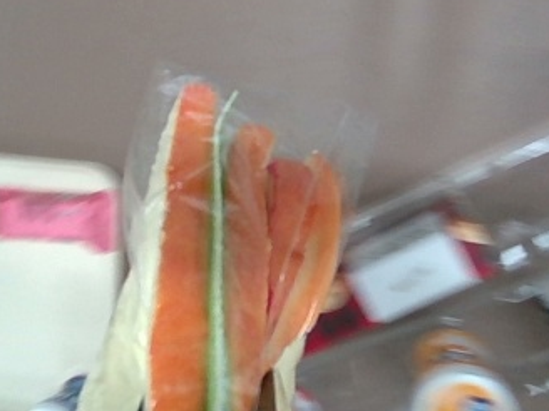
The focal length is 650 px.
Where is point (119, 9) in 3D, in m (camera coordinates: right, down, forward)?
(-0.141, -0.180, 0.577)

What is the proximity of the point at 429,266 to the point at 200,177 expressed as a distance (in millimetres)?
329

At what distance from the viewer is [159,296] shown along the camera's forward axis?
0.445 ft

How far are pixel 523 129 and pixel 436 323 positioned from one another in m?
0.177

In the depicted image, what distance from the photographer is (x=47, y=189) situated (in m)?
0.610

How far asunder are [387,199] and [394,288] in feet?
0.400

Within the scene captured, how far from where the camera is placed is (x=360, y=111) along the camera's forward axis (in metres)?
0.555

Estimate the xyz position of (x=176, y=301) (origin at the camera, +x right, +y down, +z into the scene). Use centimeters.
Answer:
(-2.0, 2.0, 13.5)

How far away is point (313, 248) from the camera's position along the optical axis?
16.4cm

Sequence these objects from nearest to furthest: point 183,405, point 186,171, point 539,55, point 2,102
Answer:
point 183,405, point 186,171, point 539,55, point 2,102

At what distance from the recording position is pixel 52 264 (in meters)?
0.623

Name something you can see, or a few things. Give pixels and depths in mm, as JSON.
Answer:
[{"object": "sandwich", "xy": [218, 271], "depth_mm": 140}]

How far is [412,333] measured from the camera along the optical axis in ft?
1.796

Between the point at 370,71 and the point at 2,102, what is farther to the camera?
the point at 2,102

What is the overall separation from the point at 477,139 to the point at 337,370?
23.0 centimetres

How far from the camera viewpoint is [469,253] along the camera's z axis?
0.445m

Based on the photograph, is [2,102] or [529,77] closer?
[529,77]

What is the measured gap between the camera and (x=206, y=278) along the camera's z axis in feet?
0.455
